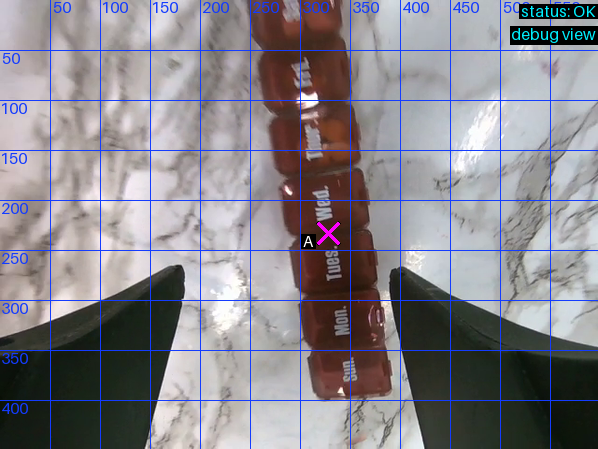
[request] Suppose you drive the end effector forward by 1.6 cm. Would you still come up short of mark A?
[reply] yes
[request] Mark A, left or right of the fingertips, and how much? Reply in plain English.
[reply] 1.9 cm to the right to line up with mark A.
